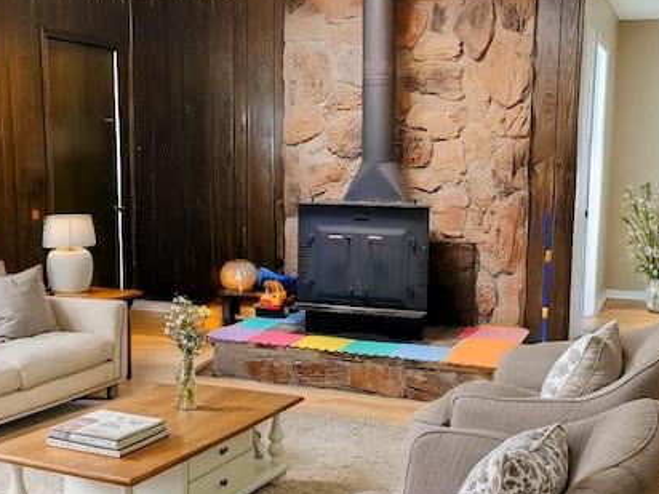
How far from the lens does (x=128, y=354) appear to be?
5071mm

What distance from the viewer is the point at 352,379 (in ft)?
16.9

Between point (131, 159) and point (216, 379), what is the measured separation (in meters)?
2.41

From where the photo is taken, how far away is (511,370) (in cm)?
370

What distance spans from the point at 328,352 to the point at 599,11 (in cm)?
342

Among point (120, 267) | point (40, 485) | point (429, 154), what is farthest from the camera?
point (120, 267)

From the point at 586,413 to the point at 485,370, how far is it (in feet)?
7.09

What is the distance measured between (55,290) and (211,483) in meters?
2.73

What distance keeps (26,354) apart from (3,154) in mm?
1896

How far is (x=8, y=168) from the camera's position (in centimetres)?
578

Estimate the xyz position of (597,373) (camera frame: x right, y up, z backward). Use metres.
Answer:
(0.89, -0.42, -2.87)

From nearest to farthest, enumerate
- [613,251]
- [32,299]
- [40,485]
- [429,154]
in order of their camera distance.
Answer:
[40,485] < [32,299] < [429,154] < [613,251]

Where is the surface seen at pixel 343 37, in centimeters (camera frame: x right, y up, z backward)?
(10, 146, -613)

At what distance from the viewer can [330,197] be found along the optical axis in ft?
20.5

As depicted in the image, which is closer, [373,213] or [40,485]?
[40,485]

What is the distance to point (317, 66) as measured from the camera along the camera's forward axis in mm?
6215

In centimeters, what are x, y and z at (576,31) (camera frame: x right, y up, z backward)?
(158, 138, -561)

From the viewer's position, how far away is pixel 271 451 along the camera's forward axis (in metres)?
3.71

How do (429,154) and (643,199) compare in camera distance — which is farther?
(643,199)

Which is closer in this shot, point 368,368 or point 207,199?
point 368,368

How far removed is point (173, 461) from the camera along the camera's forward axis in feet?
9.43

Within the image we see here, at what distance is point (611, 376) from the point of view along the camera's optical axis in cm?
289

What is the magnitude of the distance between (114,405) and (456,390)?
4.43 ft
